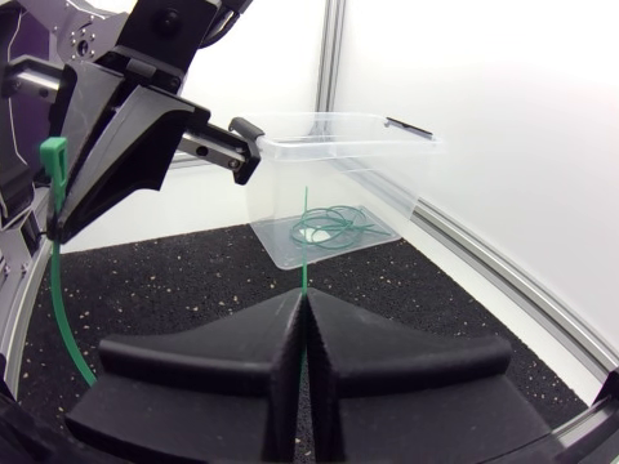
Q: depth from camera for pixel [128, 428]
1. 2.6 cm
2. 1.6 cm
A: 1.
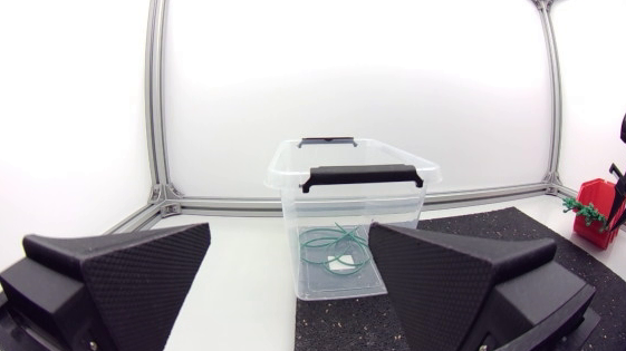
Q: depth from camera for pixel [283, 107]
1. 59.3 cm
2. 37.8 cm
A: 1.
